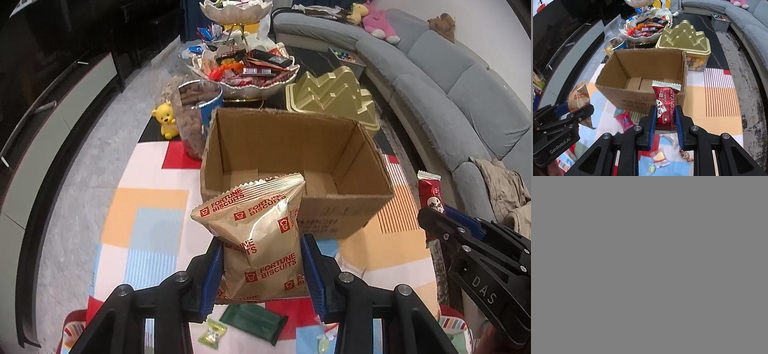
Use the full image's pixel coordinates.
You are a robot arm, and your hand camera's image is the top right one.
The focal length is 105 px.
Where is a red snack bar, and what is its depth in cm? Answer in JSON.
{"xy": [666, 105], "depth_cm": 11.3}
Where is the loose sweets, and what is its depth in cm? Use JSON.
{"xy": [659, 160], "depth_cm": 23.8}
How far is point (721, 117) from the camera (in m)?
0.309
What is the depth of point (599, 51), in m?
1.350
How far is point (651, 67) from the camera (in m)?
0.357
